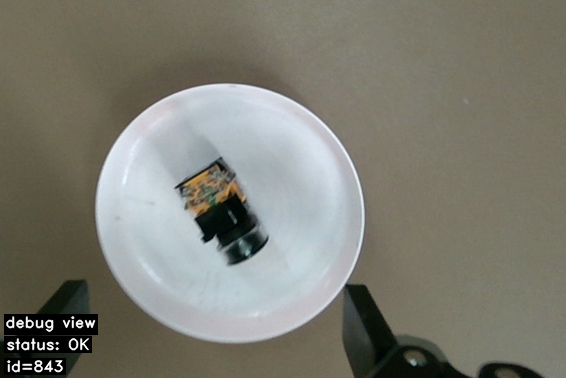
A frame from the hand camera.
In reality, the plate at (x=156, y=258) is 18.4 cm wide.
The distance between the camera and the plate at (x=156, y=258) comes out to 31.1 cm.
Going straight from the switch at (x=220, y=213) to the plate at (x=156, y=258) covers 7.1 cm.
